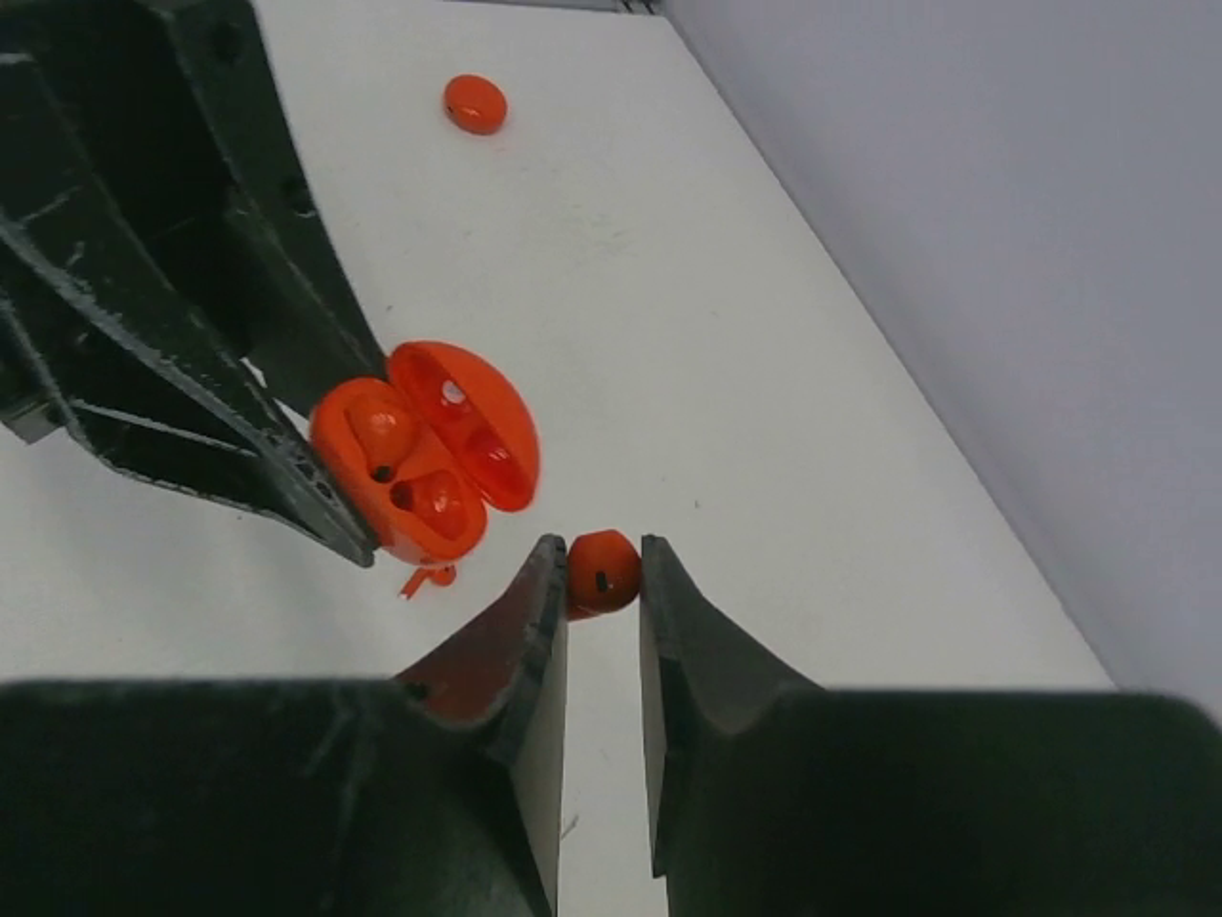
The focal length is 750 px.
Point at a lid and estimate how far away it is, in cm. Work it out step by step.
Position in the image: (461, 392)
Edge pixels: (418, 342), (536, 488)
Size in the image = √((536 − 418)² + (488 − 342)²) = 188 px
Real size ≈ 4.2 cm
Distance from the camera = focal length × real size / size in the image = 750 × 4.2 / 188 = 16.8 cm
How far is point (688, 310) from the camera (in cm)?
58.5
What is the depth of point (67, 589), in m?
0.329
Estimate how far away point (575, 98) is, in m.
0.643
